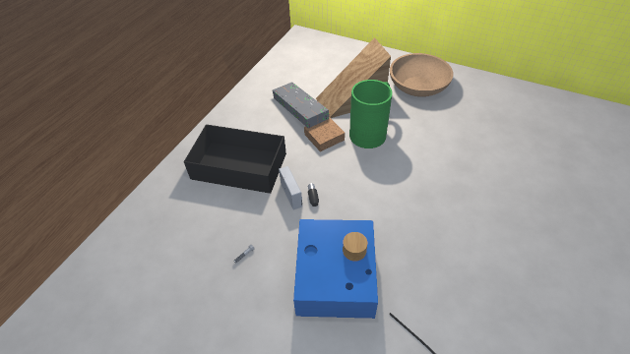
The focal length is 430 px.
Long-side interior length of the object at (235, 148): 5.6 inches
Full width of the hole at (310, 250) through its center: 0.7 inches
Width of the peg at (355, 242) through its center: 1.3 inches
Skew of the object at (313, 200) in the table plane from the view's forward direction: 8°
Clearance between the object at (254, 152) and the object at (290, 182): 0.4 inches
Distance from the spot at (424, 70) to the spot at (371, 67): 6.6 inches
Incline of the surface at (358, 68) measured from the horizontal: 42°
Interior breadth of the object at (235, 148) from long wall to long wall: 3.5 inches
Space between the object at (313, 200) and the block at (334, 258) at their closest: 2.2 inches
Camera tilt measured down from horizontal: 50°
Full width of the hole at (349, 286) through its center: 0.4 inches
